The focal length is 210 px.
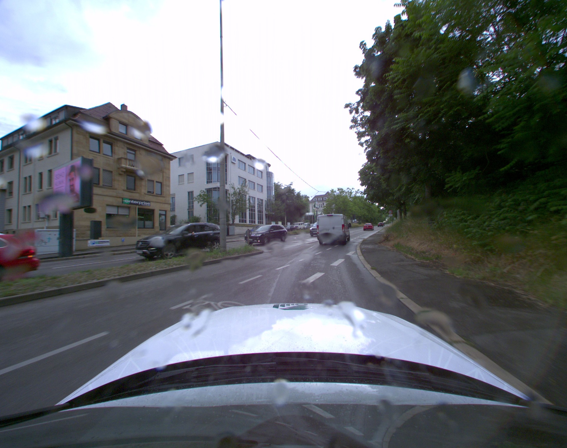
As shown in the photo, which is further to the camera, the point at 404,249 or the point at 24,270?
the point at 404,249

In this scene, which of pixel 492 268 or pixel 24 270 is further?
pixel 24 270

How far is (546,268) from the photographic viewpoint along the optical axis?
3941 millimetres

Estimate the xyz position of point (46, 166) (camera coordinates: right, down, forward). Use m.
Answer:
(-24.51, -5.85, 22.41)

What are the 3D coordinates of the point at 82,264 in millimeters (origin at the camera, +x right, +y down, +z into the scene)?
(-8893, 1780, 9583)

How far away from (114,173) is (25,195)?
1088 cm

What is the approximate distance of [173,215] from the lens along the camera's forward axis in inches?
1608

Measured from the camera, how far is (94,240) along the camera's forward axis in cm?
1867

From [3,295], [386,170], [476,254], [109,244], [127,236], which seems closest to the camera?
[3,295]

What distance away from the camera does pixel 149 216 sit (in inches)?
1193

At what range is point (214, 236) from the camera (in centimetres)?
1279

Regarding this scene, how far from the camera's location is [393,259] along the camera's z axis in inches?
324

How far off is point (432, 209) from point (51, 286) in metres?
15.3

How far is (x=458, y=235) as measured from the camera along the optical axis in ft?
22.2

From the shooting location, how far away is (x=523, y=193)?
5.92 m

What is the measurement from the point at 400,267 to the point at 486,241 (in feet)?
7.47

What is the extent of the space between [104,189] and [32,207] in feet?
29.2

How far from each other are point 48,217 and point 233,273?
2690 centimetres

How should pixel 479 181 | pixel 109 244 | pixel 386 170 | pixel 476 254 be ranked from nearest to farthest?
1. pixel 476 254
2. pixel 479 181
3. pixel 386 170
4. pixel 109 244

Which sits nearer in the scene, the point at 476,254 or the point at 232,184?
the point at 476,254

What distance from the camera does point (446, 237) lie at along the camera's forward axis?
7.46m

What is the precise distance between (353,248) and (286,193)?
53.7 m

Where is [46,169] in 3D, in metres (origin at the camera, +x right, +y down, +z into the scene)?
(-24.53, -5.56, 22.42)
